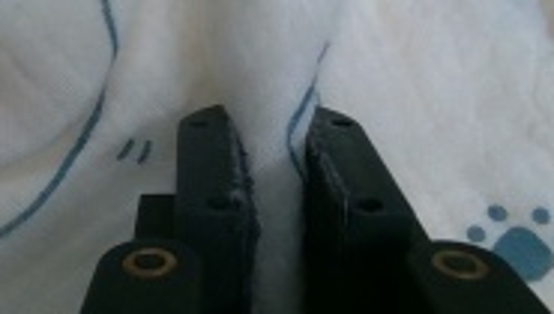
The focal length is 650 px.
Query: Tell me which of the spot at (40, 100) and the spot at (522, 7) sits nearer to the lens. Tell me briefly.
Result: Going with the spot at (40, 100).
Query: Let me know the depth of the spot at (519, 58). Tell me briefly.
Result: The camera is 0.11 meters from the spot at (519, 58).
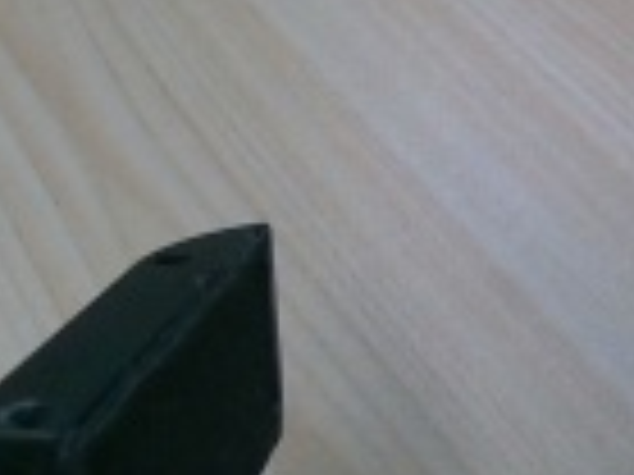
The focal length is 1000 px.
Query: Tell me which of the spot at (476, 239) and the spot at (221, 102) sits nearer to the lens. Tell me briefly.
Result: Going with the spot at (476, 239).
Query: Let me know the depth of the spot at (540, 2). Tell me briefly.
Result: The camera is 0.18 meters from the spot at (540, 2).
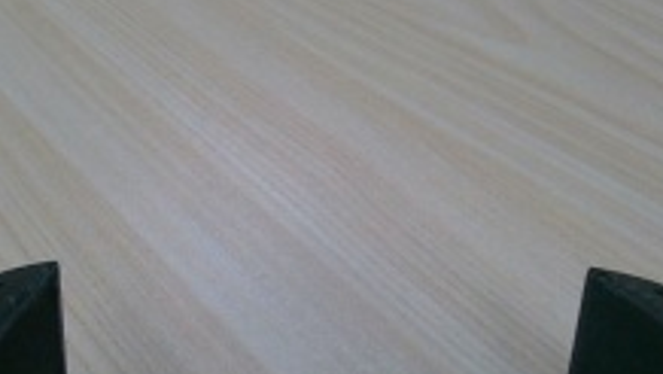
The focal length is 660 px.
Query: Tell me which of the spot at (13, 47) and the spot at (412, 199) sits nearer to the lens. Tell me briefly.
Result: Going with the spot at (412, 199).
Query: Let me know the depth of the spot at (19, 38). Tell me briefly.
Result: The camera is 0.20 meters from the spot at (19, 38).
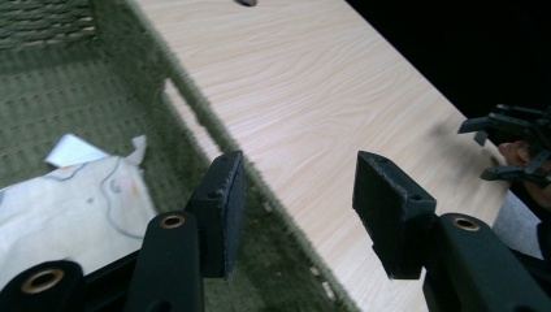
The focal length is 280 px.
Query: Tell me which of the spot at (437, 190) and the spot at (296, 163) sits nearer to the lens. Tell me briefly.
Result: Going with the spot at (296, 163).
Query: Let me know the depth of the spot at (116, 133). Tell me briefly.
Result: The camera is 0.26 meters from the spot at (116, 133).
